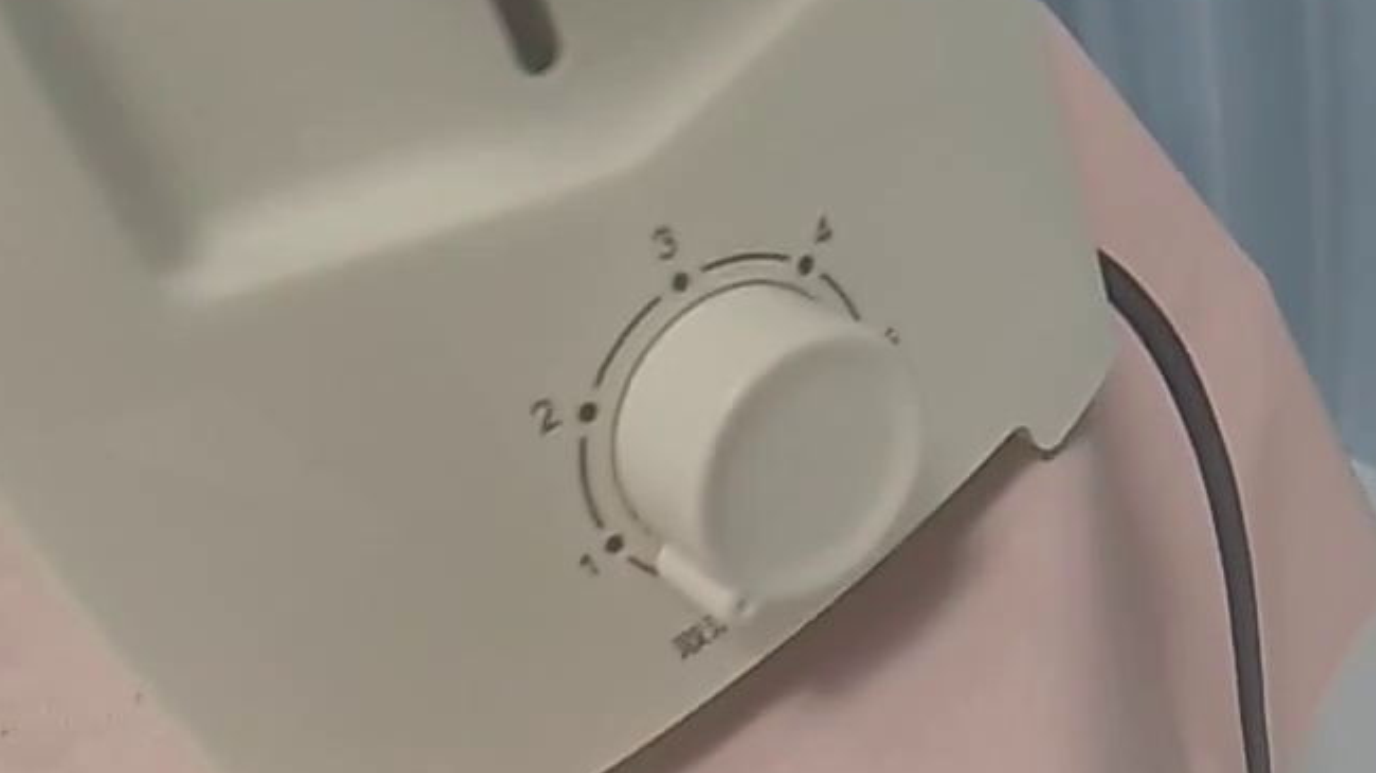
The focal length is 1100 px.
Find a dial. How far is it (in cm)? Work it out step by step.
Location: (771, 414)
Edges: (707, 295), (832, 587)
Apparent span = sqrt((832 - 707)**2 + (587 - 295)**2) = 318 px
Actual span ~ 3.1 cm
Depth = focal length * actual span / apparent span = 1100 * 3.1 / 318 = 10.7 cm
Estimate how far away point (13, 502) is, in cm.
7.6
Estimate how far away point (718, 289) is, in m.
0.11
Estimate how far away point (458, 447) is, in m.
0.10
